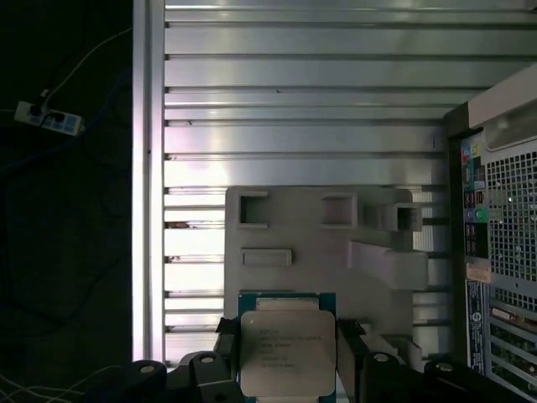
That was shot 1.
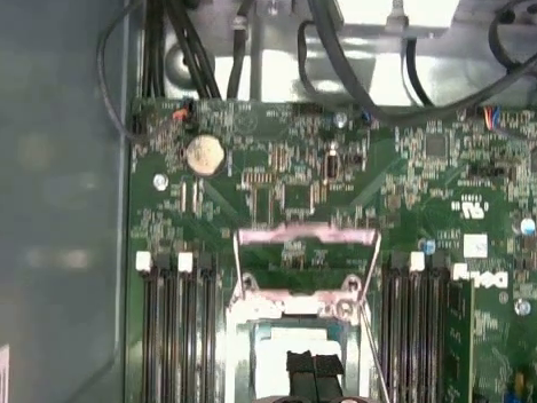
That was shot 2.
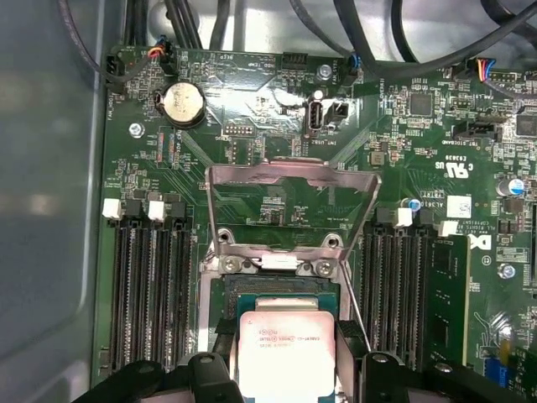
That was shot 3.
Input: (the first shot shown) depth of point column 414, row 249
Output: 390 mm.
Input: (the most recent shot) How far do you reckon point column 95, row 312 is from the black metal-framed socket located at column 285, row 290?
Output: 96 mm.
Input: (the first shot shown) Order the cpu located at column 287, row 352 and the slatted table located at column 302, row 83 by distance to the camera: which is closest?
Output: The cpu.
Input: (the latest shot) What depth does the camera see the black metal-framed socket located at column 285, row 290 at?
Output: 156 mm.
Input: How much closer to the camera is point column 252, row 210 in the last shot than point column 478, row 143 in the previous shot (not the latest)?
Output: 73 mm.
